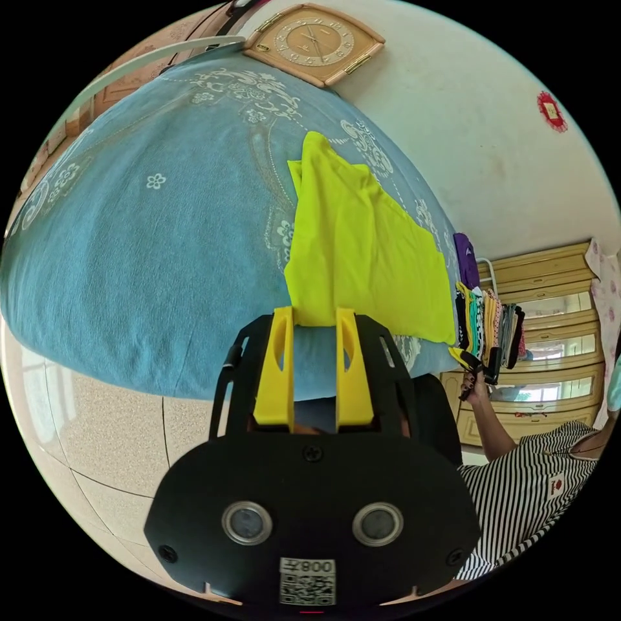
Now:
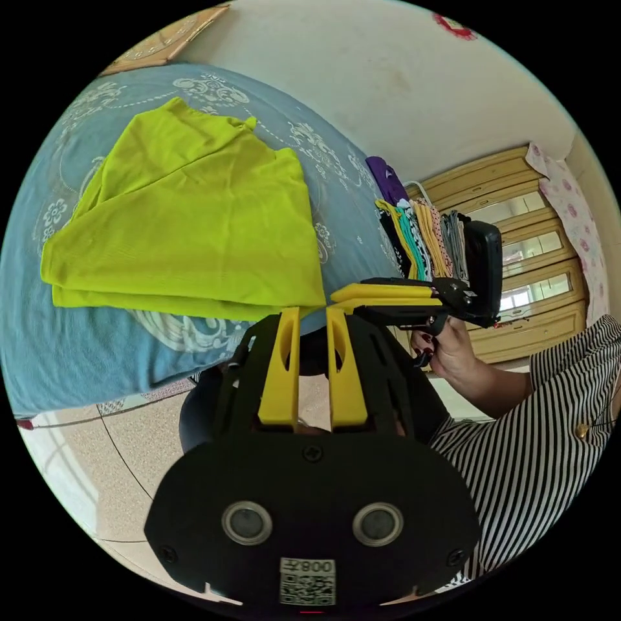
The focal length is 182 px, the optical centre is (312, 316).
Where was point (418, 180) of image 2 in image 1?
[490, 259]
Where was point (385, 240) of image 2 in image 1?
[455, 320]
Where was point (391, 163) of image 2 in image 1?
[472, 240]
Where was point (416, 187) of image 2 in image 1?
[487, 265]
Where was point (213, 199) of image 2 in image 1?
[393, 287]
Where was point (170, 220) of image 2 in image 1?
[377, 298]
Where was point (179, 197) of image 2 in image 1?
[380, 281]
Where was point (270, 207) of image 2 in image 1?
[412, 296]
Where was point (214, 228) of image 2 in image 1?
[393, 310]
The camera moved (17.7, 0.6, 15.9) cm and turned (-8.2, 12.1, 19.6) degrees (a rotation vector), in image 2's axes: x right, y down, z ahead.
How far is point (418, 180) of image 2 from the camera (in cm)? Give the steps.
Match in image 1: (490, 259)
Lens distortion: too large to triangulate
Depth ≈ 129.2 cm
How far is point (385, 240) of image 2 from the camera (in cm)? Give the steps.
Match in image 1: (455, 320)
Lens distortion: too large to triangulate
Depth ≈ 63.3 cm
